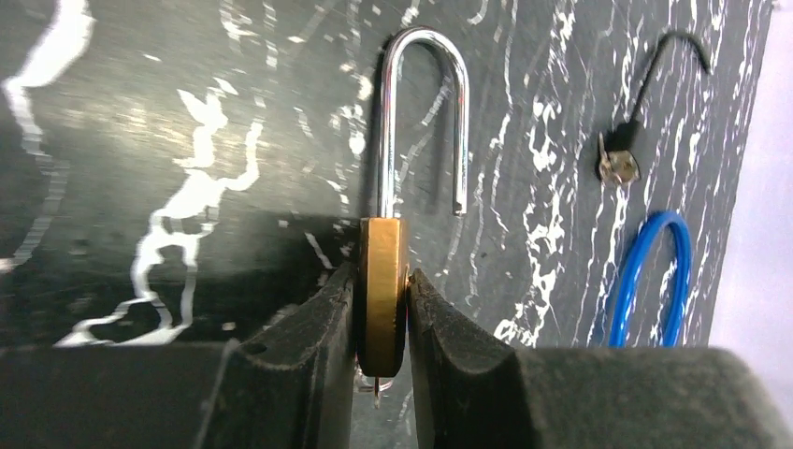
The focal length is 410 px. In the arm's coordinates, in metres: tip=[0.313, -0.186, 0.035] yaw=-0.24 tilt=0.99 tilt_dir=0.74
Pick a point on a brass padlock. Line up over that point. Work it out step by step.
Brass padlock: pixel (383, 268)
Spot straight below the gripper: (382, 276)
Error right in the picture ~ -0.012 m
Error up in the picture ~ 0.006 m
Picture right, in the arm's axes = (cos(yaw), sin(yaw)) = (cos(-0.24), sin(-0.24)) = (0.971, -0.238)
Picture up, in the arm's axes = (-sin(yaw), cos(yaw)) = (0.238, 0.971)
Move = error right * picture right + error up * picture up = -0.012 * (0.971, -0.238) + 0.006 * (0.238, 0.971) = (-0.010, 0.009) m
Goal = tip + move = (0.313, -0.186) + (-0.010, 0.009) = (0.303, -0.177) m
Length of the move = sqrt((-0.010)**2 + 0.009**2) = 0.013 m
Lined up before the move (within 0.02 m)? 0.013 < 0.02, so yes
